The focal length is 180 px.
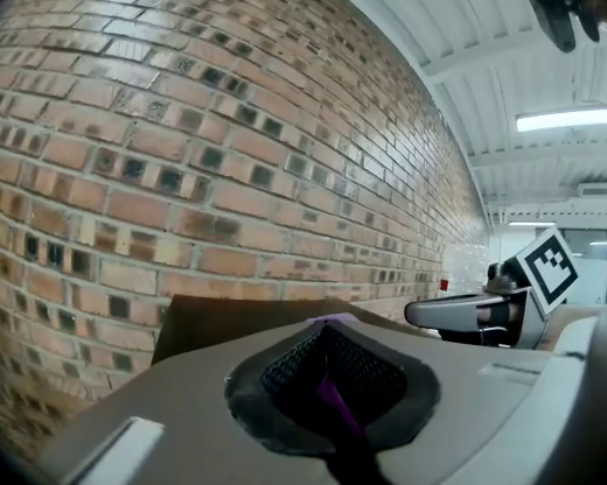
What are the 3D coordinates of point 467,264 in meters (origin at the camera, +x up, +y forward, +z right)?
(-0.124, 0.641, 0.781)

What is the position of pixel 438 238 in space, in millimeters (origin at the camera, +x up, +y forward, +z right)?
(11, 905, 827)

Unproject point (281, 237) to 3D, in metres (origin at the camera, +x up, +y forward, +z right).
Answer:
(0.011, 0.394, -0.048)

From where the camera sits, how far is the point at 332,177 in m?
0.45

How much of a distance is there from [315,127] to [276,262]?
0.36 metres

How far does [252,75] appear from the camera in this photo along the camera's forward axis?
307 mm

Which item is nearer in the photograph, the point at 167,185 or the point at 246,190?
the point at 167,185

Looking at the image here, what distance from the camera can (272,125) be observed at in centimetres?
35.1

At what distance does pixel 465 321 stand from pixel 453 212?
1442 mm

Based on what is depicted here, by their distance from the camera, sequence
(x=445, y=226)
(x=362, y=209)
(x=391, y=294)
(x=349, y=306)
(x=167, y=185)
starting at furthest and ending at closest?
(x=445, y=226), (x=391, y=294), (x=362, y=209), (x=349, y=306), (x=167, y=185)

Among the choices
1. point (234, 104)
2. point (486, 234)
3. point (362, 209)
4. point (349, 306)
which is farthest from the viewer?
point (486, 234)

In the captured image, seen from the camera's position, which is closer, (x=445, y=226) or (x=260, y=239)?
(x=260, y=239)

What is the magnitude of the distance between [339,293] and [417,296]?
0.58 meters

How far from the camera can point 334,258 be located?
476 mm

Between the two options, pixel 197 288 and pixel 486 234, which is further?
pixel 486 234

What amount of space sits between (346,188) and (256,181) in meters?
0.26

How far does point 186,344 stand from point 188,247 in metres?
0.19

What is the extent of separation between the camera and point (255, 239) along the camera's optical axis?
363mm

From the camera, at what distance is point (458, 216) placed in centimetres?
118.7

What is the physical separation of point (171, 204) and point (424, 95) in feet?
4.98

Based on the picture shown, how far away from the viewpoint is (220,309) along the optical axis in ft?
0.93

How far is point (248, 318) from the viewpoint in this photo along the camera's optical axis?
0.28m

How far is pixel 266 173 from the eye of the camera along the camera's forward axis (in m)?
0.36
